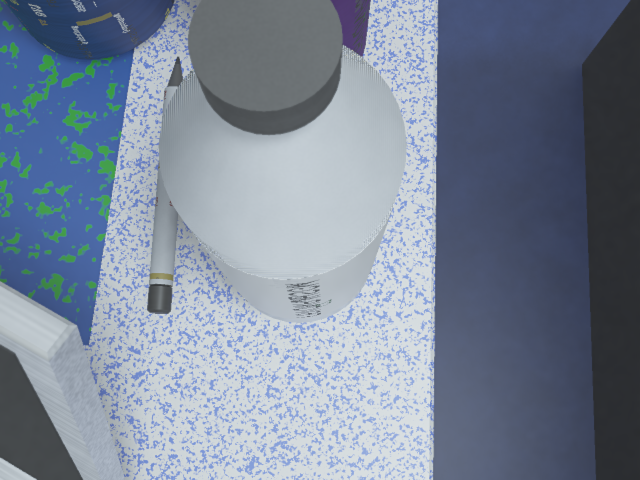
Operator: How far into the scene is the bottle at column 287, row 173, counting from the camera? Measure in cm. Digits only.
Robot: 17.2
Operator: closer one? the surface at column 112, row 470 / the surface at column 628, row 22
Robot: surface at column 112, row 470
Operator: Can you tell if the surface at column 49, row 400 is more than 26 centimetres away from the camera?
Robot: No
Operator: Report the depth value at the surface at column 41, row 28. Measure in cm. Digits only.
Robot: 33.2
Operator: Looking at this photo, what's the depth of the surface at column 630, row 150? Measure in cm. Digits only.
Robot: 102.4
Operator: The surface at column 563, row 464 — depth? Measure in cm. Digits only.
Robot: 110.9
